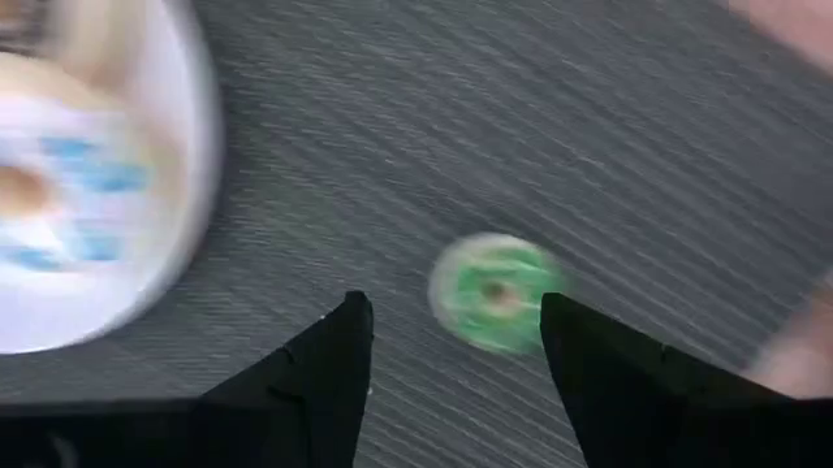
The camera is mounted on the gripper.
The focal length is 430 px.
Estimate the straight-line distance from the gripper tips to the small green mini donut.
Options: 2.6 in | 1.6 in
2.6 in
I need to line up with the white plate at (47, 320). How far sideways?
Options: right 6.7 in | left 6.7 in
left 6.7 in
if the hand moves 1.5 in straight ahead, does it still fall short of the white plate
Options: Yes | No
Yes
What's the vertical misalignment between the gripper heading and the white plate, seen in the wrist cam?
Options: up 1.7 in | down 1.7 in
down 1.7 in
